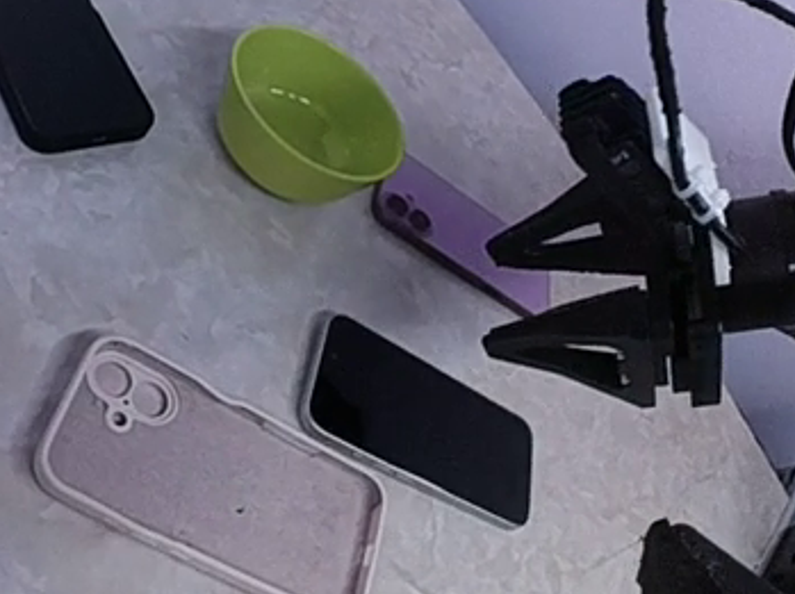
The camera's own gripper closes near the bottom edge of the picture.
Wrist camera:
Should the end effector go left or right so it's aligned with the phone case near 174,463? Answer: left
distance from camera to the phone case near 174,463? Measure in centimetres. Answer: 31.6
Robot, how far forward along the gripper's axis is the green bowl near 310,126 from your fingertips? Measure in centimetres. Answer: 38.9
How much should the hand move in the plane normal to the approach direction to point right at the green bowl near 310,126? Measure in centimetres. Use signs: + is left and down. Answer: -1.3, 9.1
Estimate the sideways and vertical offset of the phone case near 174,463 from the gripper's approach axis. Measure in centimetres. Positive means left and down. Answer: 4.8, 15.2
